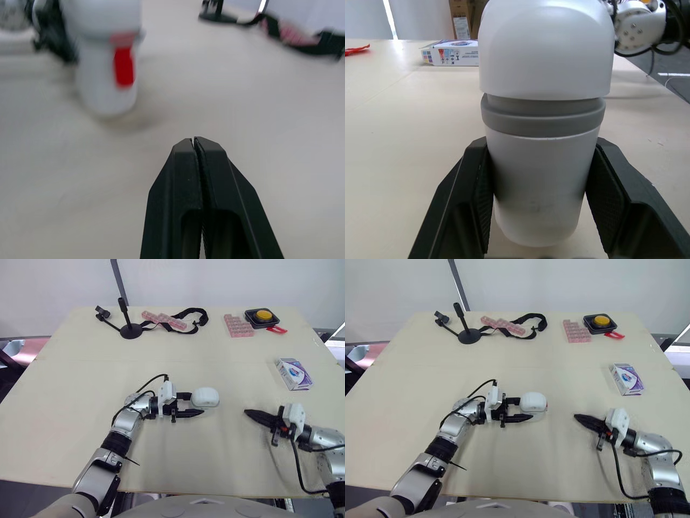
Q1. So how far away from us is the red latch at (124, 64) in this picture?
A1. Approximately 16.6 centimetres

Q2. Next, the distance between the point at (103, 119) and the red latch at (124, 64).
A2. Approximately 5.4 centimetres

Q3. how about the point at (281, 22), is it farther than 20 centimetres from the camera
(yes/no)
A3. Yes

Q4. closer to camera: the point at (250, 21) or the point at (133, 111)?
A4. The point at (133, 111)

